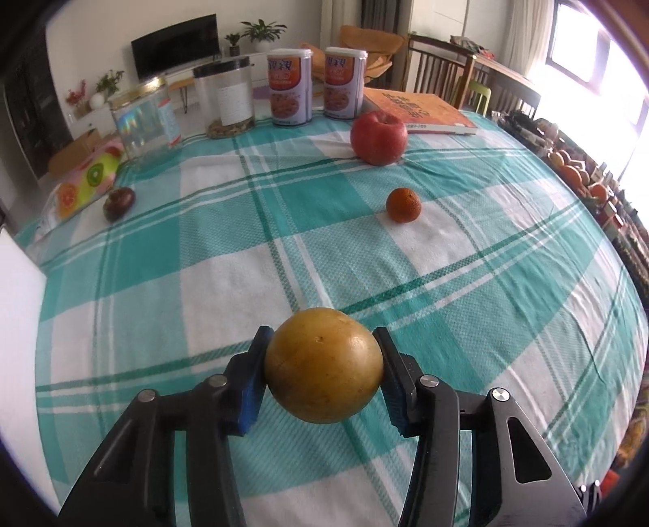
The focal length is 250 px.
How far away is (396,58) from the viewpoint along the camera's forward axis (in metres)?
1.604

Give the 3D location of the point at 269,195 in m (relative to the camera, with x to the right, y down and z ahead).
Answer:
(-0.051, -0.071, 0.235)

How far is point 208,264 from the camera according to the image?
0.187 m

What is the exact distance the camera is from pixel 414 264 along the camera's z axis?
0.633ft

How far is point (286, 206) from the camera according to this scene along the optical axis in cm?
22.6

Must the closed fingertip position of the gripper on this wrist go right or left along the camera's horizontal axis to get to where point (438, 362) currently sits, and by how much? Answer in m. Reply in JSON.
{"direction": "right", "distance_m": 0.080}

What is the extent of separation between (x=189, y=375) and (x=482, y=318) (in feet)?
0.719

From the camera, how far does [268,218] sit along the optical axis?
0.711ft

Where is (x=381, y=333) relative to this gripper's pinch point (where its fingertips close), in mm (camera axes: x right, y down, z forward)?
(26, -7, -27)

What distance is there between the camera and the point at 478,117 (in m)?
0.456

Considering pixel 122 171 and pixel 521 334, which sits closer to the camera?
pixel 521 334

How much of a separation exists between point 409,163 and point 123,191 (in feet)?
1.144

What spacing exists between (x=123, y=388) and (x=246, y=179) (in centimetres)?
23.1

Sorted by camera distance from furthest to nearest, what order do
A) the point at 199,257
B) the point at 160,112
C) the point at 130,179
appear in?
the point at 130,179 > the point at 160,112 > the point at 199,257

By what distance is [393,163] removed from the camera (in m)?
0.279

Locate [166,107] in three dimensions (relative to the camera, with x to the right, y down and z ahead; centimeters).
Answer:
(-20.8, -21.7, 23.7)

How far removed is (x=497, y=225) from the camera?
227 millimetres

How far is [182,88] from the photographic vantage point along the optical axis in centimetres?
160.9

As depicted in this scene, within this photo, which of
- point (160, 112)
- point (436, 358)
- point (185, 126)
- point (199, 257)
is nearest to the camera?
point (436, 358)

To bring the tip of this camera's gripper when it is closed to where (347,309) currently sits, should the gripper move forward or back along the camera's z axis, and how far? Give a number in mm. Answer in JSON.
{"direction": "forward", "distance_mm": 39}

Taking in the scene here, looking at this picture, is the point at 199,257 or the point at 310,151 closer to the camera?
the point at 199,257

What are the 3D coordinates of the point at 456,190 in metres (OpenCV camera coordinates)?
(0.161, -0.092, 0.255)

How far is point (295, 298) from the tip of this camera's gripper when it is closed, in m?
0.048

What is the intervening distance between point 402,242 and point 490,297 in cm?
9.3

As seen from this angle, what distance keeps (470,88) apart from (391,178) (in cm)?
209.2

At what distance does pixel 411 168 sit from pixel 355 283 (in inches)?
7.16

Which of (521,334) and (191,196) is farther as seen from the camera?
(191,196)
